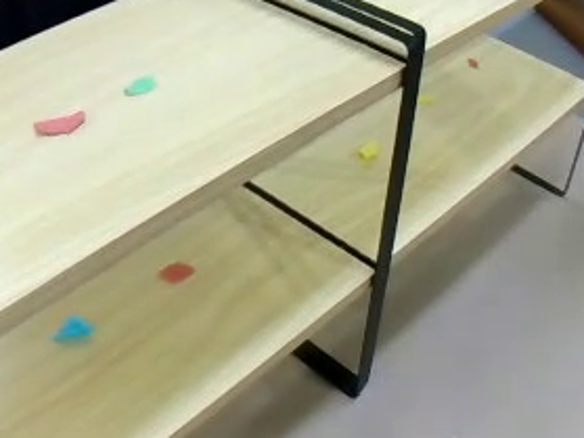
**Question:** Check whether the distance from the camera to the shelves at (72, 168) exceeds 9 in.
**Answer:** yep

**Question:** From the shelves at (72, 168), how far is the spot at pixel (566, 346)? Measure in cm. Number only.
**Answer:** 55.4

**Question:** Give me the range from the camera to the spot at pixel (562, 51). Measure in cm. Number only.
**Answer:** 265.9

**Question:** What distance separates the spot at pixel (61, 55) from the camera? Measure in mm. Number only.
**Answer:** 451

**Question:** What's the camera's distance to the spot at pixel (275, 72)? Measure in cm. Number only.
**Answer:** 43.9

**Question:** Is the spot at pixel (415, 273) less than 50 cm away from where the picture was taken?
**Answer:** nope

